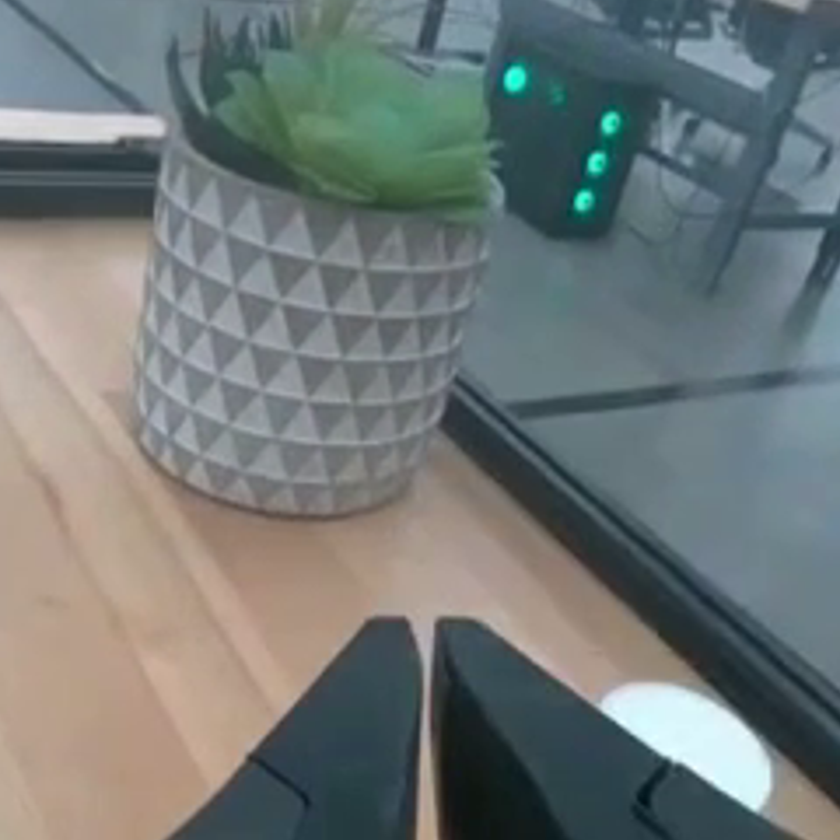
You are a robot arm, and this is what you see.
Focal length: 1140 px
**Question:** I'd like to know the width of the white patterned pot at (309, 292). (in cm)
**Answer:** ~12 cm

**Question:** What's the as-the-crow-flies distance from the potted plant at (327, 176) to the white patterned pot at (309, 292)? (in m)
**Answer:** ~0.04 m

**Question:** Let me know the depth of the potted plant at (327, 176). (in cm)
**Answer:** ~38 cm

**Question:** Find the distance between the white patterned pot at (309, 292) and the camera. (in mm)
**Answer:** ~396 mm

